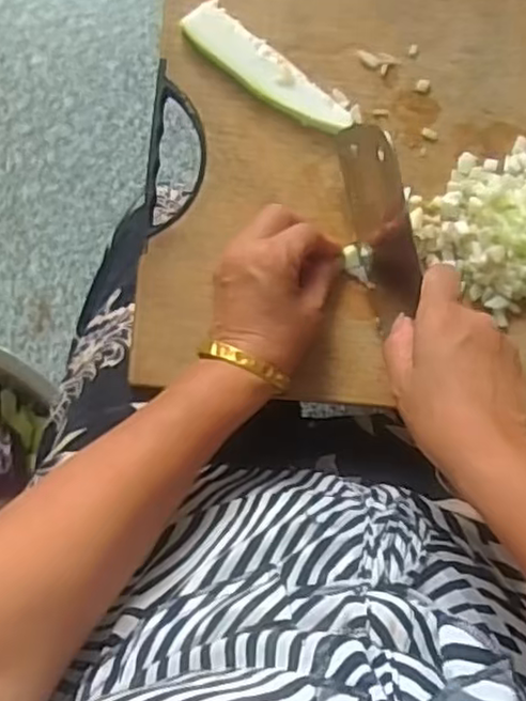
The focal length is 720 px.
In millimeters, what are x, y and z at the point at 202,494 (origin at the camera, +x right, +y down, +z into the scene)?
(-35, 85, 422)

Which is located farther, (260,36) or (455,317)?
(260,36)

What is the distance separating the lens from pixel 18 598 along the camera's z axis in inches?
11.41

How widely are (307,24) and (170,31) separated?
0.092 m

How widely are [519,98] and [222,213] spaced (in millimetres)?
218

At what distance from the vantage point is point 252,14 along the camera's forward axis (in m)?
0.487

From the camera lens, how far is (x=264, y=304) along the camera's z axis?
0.409 metres

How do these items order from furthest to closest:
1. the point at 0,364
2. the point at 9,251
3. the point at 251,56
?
the point at 9,251, the point at 0,364, the point at 251,56

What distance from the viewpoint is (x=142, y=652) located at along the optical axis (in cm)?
31.1

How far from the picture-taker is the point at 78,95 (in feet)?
2.962

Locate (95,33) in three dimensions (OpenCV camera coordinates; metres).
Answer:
(-0.205, -0.390, 0.911)

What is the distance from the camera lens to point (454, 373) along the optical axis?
353mm

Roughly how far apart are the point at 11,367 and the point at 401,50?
0.518 metres

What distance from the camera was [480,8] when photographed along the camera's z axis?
0.494 m

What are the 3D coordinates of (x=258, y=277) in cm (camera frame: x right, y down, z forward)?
(-0.2, -4.1, 40.8)

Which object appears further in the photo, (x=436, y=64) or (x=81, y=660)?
(x=436, y=64)

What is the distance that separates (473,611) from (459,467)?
0.269 ft

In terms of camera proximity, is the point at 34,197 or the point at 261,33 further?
the point at 34,197

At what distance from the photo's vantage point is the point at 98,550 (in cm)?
31.8

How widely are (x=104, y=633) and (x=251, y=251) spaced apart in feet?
0.694

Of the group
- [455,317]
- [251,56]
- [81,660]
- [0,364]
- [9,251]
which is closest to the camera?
[81,660]

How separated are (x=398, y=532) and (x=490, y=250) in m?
0.197

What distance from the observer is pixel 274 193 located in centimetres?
48.2
